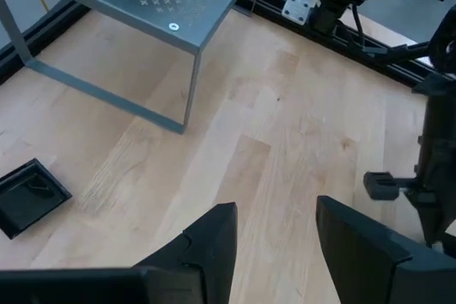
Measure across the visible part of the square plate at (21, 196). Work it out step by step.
True size ≈ 5.7 cm
Edge pixels: (6, 175), (38, 220)
Apparent size = √((38 - 6)² + (220 - 175)²) = 55 px
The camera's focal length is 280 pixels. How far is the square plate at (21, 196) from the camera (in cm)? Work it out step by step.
Distance from the camera = focal length × true size / apparent size = 280 × 5.7 / 55 = 29.0 cm
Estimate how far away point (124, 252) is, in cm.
29.4
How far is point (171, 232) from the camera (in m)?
0.317
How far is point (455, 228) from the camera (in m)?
0.435
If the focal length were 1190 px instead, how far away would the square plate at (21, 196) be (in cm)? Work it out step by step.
Distance from the camera = focal length × true size / apparent size = 1190 × 5.7 / 55 = 123.3 cm
